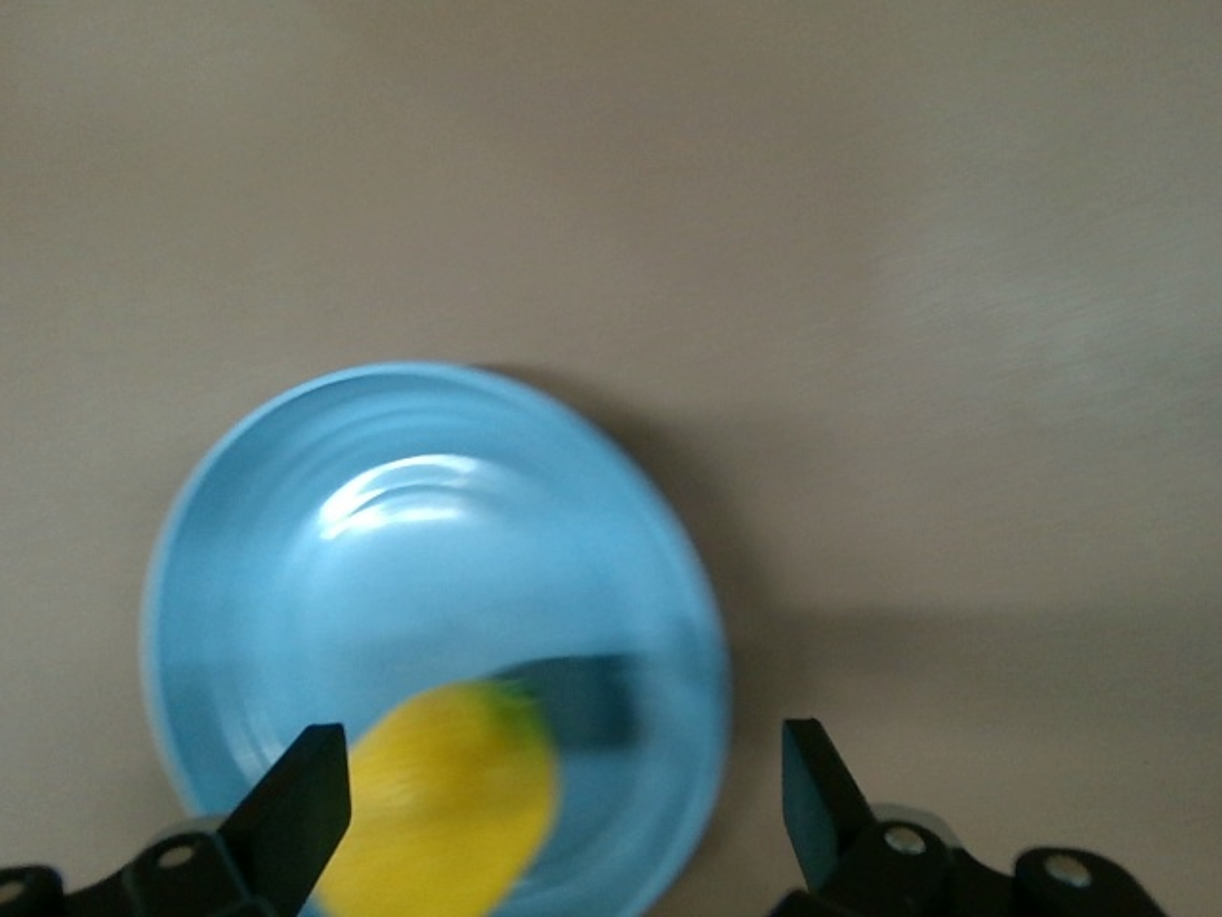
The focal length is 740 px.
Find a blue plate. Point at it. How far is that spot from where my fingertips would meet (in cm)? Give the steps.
Where the fingertips would meet: pixel (567, 730), depth ≈ 16.4 cm
Blue plate: pixel (382, 554), depth ≈ 24.9 cm
Forward = object depth − fingertip depth = 24.9 − 16.4 = 8.5 cm
Right of the fingertips ≈ -6.8 cm
Down from the fingertips ≈ -2.8 cm
Total distance = √(forward² + right² + down²) = √(8.5² + (-6.8)² + (-2.8)²) = 11.2 cm
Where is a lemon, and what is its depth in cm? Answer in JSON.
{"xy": [440, 803], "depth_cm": 19.0}
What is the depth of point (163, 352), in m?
0.27
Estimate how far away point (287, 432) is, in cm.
23.9
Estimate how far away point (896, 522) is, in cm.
21.4
